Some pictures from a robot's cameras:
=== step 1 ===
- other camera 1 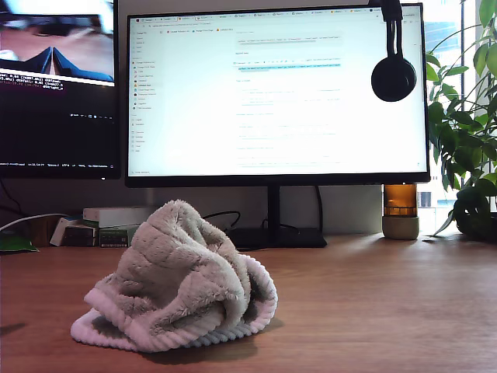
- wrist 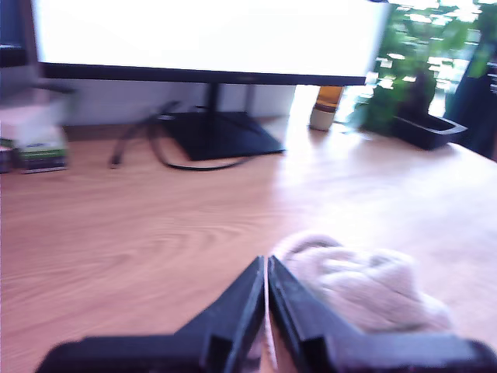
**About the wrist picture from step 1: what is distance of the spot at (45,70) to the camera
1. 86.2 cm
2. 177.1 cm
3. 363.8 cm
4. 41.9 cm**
4.

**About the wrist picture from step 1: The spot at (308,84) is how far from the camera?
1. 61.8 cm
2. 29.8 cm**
1.

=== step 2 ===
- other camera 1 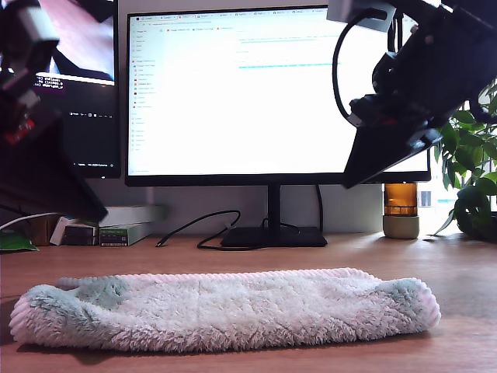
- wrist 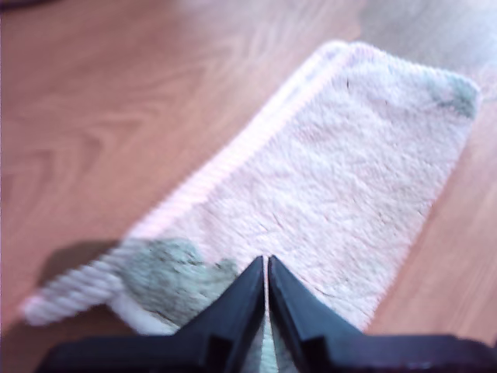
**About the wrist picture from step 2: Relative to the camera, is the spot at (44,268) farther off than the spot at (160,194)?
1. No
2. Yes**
1.

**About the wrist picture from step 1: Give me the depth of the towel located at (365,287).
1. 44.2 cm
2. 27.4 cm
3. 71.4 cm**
2.

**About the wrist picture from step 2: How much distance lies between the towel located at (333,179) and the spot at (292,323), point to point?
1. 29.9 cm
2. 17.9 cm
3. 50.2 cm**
2.

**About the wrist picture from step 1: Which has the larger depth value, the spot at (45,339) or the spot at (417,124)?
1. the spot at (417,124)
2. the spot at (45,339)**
1.

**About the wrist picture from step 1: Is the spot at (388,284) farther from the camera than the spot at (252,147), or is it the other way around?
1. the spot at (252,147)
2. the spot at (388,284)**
1.

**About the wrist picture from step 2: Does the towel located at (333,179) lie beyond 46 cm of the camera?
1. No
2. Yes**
1.

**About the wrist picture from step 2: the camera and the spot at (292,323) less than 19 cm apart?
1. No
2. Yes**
2.

